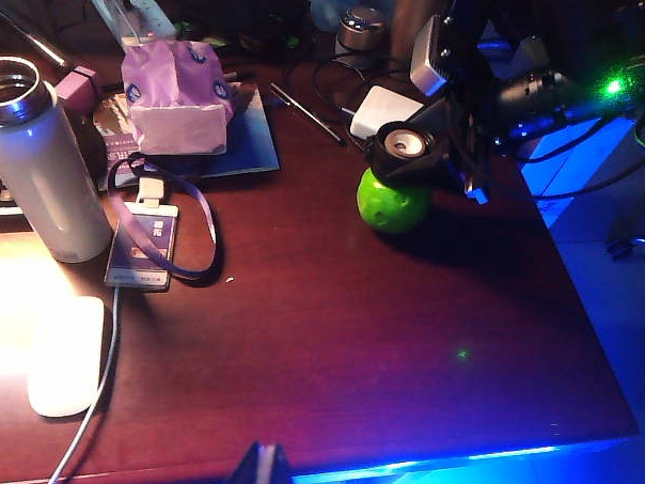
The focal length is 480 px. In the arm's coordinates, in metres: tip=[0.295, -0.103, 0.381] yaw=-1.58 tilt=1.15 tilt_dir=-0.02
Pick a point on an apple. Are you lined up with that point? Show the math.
Apple: pixel (393, 203)
Going straight down, the gripper lands: below the image
Offset right in the image: about 0.099 m
Offset up in the image: about 0.322 m
Image right, in the arm's axes = (cos(yaw), sin(yaw)) = (cos(-1.58), sin(-1.58)) = (-0.009, -1.000)
Image up, in the arm's axes = (-sin(yaw), cos(yaw)) = (1.000, -0.009)
Move = offset right * image right + offset up * image up = 0.099 * (-0.009, -1.000) + 0.322 * (1.000, -0.009) = (0.321, -0.102) m
Goal = tip + move = (0.295, -0.103) + (0.321, -0.102) = (0.616, -0.205) m
Length of the move = sqrt(0.321^2 + (-0.102)^2) = 0.337 m
Lined up (within 0.02 m)? 0.337 >= 0.02, so no
